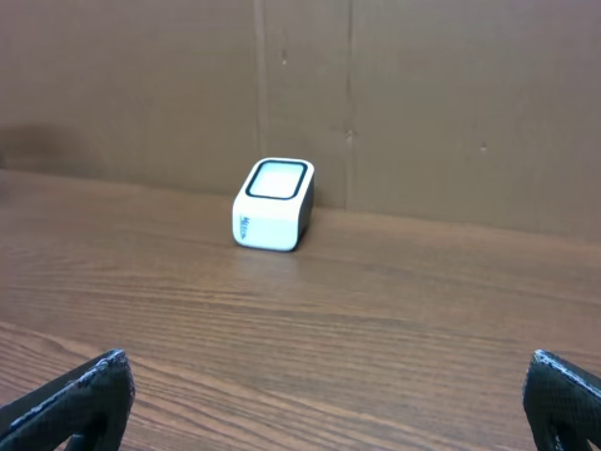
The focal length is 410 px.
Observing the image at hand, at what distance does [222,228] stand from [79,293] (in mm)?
204

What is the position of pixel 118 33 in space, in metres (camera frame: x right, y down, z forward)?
(-0.303, -0.321, 0.691)

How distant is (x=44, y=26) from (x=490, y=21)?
0.748 m

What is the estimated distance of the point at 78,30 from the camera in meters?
0.721

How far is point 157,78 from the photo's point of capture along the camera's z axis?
69.7 centimetres

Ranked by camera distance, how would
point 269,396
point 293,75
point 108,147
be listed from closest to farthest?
point 269,396 → point 293,75 → point 108,147

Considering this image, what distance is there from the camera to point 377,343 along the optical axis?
0.371 meters

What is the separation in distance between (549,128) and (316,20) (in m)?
0.344

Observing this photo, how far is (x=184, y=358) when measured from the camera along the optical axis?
363 millimetres

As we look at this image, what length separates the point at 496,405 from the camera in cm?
30.3

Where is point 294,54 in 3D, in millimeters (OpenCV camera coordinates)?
(-7, -248, 589)

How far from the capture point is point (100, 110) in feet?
2.546

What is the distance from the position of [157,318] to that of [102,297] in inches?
3.17

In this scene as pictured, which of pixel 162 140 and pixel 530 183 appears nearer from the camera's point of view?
pixel 530 183

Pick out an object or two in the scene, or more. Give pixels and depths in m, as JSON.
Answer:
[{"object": "brown cardboard wall", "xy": [430, 100], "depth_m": 0.547}]

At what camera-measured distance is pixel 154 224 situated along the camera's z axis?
0.621 meters

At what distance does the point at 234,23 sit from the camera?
1.979 ft

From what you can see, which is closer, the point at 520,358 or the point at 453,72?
the point at 520,358
